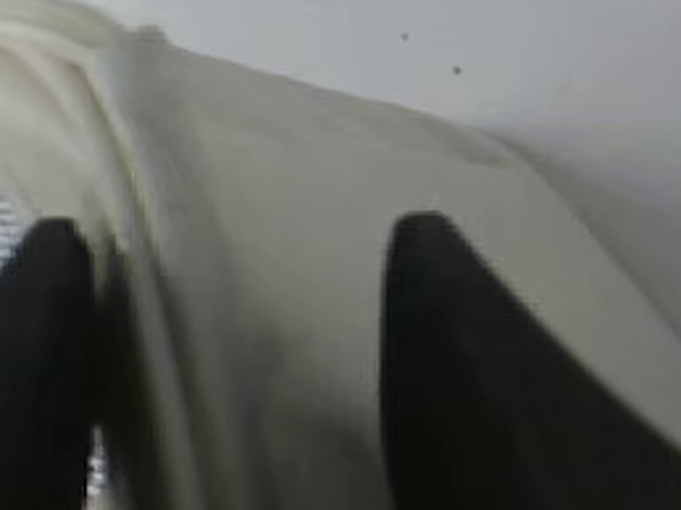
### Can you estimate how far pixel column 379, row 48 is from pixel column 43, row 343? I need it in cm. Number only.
18.2

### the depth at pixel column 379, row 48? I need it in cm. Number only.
26.9

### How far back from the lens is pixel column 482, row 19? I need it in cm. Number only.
25.8

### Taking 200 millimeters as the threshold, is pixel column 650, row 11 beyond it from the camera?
yes

